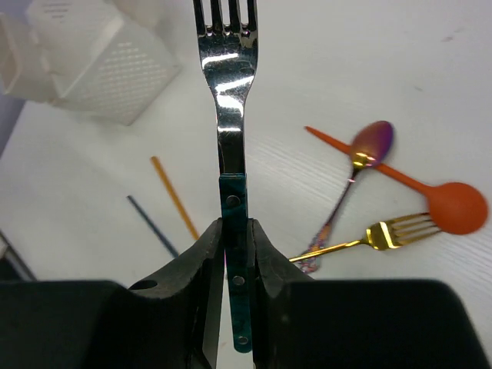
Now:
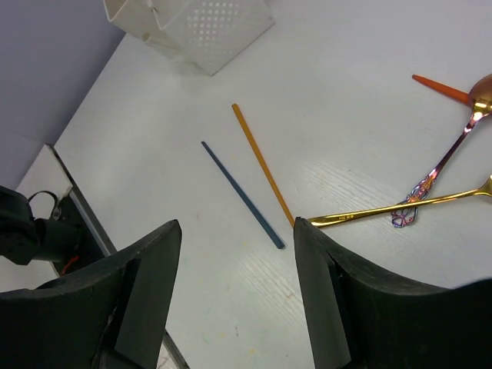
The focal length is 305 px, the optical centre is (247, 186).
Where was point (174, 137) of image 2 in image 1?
[100, 191]
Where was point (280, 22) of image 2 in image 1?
[186, 68]
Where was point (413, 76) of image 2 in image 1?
[305, 127]
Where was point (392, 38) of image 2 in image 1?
[285, 89]
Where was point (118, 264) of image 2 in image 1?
on the gripper
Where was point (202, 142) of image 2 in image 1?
[128, 196]
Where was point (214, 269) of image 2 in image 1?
hidden
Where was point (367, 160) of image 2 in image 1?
[274, 211]
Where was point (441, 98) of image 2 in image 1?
[330, 150]
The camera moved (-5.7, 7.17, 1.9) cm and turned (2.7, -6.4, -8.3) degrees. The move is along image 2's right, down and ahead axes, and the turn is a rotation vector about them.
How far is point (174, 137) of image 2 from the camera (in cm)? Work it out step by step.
Match in image 1: (100, 191)
Lens distortion: small
Without the rotation = (100, 191) rotated by (-2.7, 6.4, 8.3) degrees = (140, 187)
Disparity in y = 187 - 137 = 50 px
Pixels from centre = 187 - 186 = 1 px
Depth = (focal length × move down - pixels from centre × move ahead) / disparity = (305 × 7.17 - 1 × 1.9) / 50 = (2186.85 - 1.9) / 50 = 2184.95 / 50 = 43.7 cm
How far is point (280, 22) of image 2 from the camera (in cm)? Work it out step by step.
Match in image 1: (186, 68)
Lens distortion: small
Without the rotation = (186, 68) rotated by (-2.7, 6.4, 8.3) degrees = (237, 81)
Disparity in y = 81 - 22 = 59 px
Pixels from centre = 81 - 186 = -105 px
Depth = (focal length × move down - pixels from centre × move ahead) / disparity = (305 × 7.17 - (-105) × 1.9) / 59 = (2186.85 - (-199.5)) / 59 = 2386.35 / 59 = 40.4 cm
